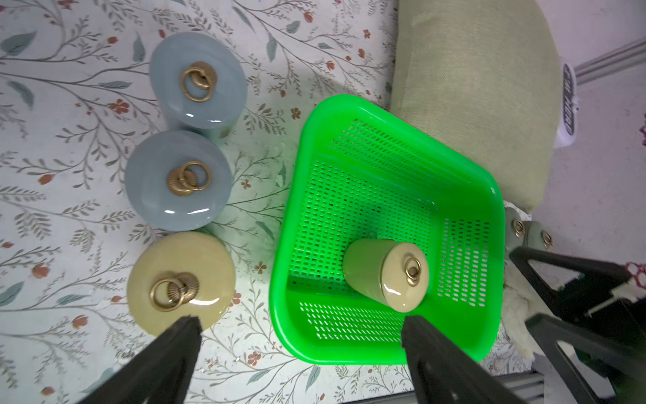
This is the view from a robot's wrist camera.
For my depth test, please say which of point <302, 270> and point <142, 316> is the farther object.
point <302, 270>
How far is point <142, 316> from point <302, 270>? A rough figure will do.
roughly 19 cm
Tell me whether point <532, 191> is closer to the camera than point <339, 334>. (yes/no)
no
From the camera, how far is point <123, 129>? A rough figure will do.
roughly 24 cm
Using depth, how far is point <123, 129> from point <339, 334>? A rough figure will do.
roughly 31 cm
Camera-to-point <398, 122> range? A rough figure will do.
roughly 28 cm
